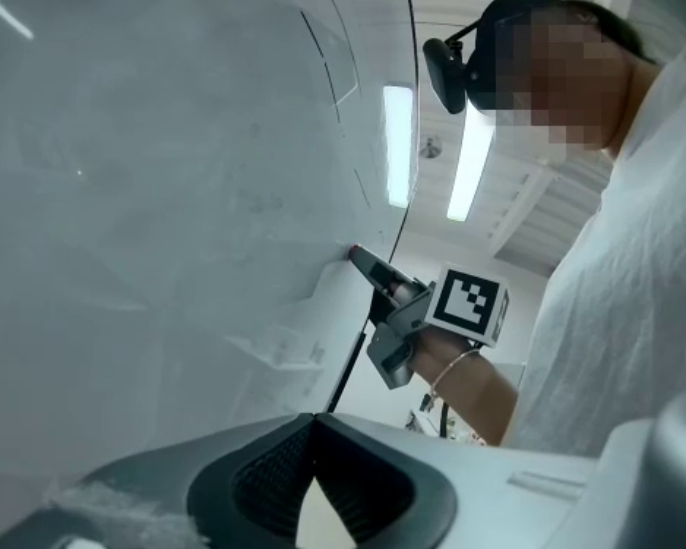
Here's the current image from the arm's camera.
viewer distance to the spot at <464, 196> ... 1.720 metres
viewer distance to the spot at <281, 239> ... 0.166 metres
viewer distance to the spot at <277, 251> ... 0.164 metres
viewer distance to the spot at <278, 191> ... 0.147 metres
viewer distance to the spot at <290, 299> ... 0.204 metres
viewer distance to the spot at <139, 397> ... 0.076 metres
